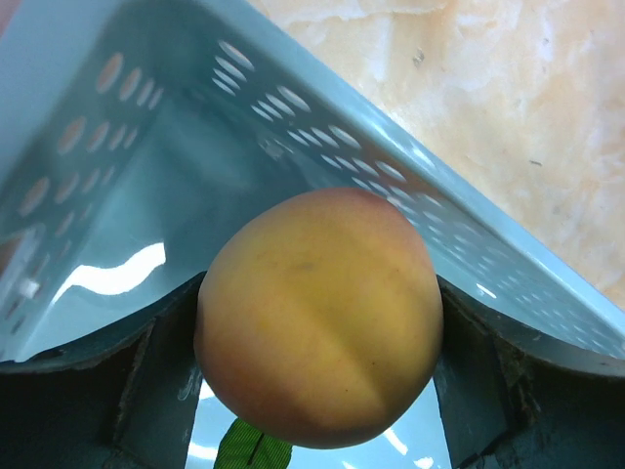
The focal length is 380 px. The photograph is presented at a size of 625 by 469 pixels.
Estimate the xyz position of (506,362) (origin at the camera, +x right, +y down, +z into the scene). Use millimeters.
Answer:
(40, 27, 80)

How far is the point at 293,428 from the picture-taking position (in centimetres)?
9.6

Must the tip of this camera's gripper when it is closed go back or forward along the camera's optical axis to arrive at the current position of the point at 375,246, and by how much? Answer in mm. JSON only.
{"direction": "back", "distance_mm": 46}

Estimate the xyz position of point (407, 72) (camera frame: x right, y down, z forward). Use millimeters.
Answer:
(38, -69, 162)

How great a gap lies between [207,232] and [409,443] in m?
0.166

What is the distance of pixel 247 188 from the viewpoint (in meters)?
0.155

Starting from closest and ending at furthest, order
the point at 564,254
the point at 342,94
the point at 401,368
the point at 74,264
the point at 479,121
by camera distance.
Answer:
the point at 342,94 < the point at 401,368 < the point at 74,264 < the point at 479,121 < the point at 564,254

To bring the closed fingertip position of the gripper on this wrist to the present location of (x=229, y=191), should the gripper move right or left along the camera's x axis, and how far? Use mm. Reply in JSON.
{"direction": "left", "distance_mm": 37}

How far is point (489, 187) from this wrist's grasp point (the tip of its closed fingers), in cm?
10.1

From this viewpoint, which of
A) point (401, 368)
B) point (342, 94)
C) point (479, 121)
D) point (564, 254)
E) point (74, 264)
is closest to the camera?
point (342, 94)

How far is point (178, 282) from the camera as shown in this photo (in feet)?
0.515

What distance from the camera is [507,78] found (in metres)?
0.174

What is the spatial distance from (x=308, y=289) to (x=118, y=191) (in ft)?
0.298

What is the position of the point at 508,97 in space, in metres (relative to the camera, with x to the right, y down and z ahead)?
(0.089, -0.064, 0.177)

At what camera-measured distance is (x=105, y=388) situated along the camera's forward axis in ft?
0.237

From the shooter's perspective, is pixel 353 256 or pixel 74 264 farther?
pixel 74 264

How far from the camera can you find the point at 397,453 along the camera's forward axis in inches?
8.48

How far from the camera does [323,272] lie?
9.8 centimetres

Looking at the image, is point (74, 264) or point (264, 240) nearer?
point (264, 240)

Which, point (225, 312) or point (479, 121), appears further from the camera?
point (479, 121)

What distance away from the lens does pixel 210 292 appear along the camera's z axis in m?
0.107

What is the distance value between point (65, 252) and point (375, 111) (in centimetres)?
12.0

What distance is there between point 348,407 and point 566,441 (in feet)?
0.153

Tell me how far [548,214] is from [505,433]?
0.155 metres

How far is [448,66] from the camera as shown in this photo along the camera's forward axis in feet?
0.544

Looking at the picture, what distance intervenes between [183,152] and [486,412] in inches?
5.10

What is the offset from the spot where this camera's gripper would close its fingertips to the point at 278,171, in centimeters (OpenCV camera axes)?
(-1.7, -4.5, 0.7)
